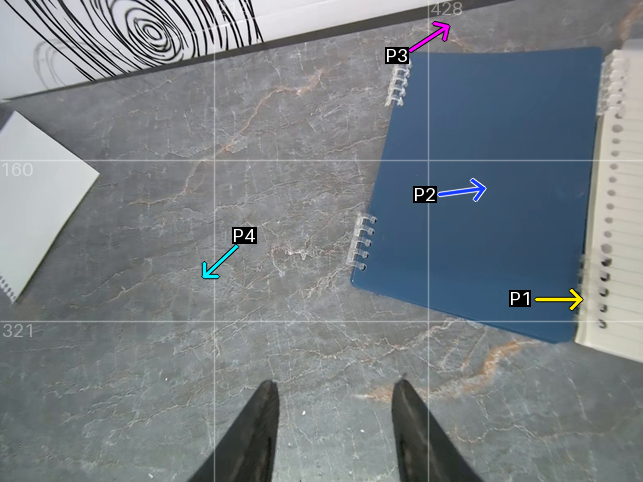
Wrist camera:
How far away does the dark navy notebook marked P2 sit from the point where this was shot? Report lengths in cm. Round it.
21

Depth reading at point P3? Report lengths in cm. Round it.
25

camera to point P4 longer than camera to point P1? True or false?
True

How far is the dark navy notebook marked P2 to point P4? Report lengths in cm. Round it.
26

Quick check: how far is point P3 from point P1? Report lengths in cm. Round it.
25

